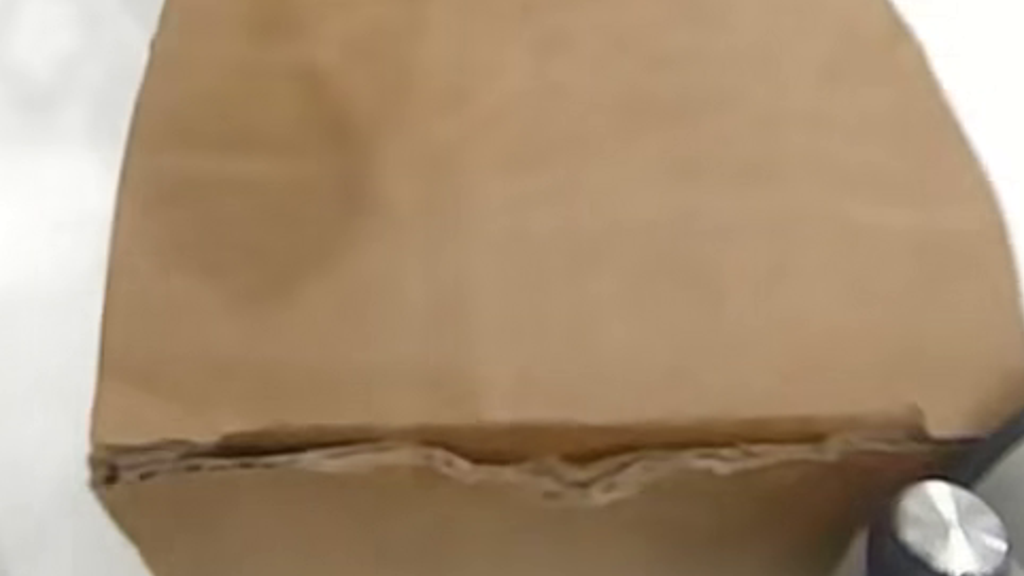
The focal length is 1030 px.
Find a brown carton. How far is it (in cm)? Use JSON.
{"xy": [551, 260], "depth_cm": 8.7}
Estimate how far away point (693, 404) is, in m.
0.08
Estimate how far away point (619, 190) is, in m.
0.09
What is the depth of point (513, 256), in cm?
8.7
